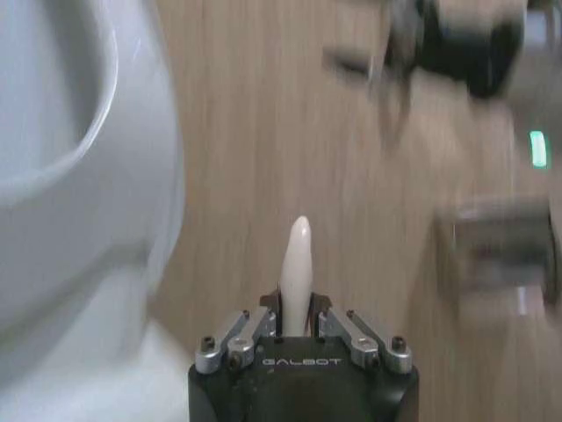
3D distance between point column 415, row 49 and point column 495, row 343 ... 409 mm
depth at point column 415, row 49 ... 285 mm
point column 495, row 343 vs point column 469, row 64 farther ... point column 495, row 343
